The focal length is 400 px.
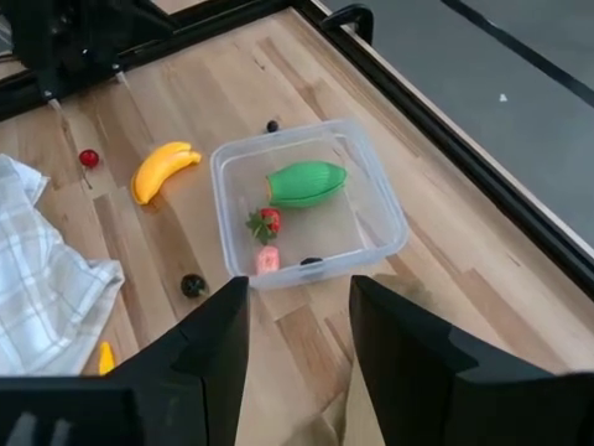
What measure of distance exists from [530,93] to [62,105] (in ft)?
5.959

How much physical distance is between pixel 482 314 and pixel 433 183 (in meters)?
0.156

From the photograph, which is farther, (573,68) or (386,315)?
(573,68)

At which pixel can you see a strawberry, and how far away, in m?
[264,223], 0.423 m

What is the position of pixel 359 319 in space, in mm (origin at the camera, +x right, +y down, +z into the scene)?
(15, 23, 97)

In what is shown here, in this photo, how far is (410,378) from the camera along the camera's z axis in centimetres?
7.2

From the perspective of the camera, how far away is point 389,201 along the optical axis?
0.391 metres

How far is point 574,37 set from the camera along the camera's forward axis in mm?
1930

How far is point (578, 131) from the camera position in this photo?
163.6 cm

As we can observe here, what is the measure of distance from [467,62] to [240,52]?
159.1 cm

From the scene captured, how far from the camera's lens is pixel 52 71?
0.572 metres

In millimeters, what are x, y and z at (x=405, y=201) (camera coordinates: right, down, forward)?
(122, -25, 466)

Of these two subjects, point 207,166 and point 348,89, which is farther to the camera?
point 348,89

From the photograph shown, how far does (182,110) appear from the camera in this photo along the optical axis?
0.558 m

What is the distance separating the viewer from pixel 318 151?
1.664 feet

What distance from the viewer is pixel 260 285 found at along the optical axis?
16.37 inches

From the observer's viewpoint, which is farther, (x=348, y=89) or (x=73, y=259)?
(x=348, y=89)

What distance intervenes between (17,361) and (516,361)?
1.436 ft
